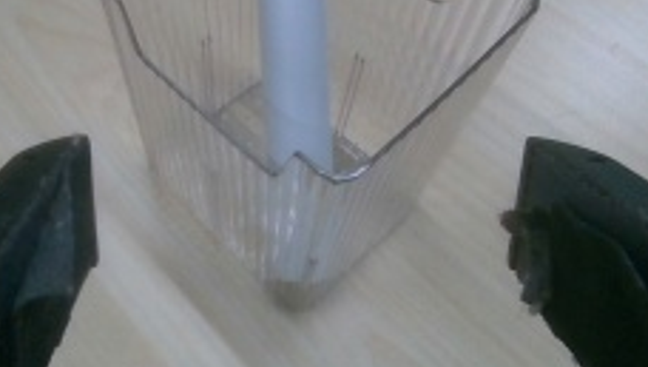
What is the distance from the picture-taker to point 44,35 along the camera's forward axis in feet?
1.006

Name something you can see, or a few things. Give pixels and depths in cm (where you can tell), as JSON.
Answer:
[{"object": "toothbrush", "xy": [291, 32], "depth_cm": 21.2}, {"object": "clear bin", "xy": [186, 75]}]

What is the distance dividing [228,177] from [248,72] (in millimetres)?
105

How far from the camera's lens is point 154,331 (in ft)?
0.776

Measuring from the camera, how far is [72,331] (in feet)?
0.758

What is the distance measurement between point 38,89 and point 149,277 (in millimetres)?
116

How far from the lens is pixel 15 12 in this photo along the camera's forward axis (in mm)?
313

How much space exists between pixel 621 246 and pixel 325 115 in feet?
0.487

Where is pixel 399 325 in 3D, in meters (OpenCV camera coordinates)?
(0.028, 0.055, 0.252)

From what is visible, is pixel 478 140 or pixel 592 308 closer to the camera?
pixel 592 308

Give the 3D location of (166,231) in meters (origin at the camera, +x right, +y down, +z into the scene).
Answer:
(-0.067, 0.020, 0.258)

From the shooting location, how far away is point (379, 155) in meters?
0.160

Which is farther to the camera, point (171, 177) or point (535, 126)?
point (535, 126)

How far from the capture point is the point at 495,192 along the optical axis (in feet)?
0.958

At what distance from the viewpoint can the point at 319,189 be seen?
0.162 metres

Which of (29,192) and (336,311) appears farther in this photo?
(336,311)

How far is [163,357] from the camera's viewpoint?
0.232 metres

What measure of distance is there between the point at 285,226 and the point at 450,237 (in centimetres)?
10.5
